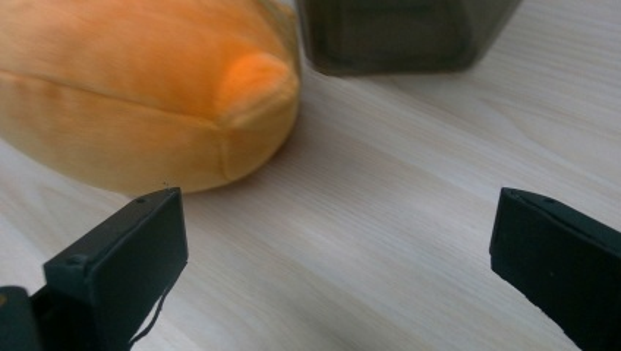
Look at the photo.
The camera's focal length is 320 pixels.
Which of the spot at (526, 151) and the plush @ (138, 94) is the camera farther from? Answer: The spot at (526, 151).
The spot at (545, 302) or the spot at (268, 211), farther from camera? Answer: The spot at (268, 211).
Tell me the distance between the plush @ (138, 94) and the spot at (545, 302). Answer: ~13.6 cm.
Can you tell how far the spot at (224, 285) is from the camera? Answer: ~15.3 cm.
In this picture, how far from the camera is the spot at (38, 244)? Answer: ~16.7 cm.
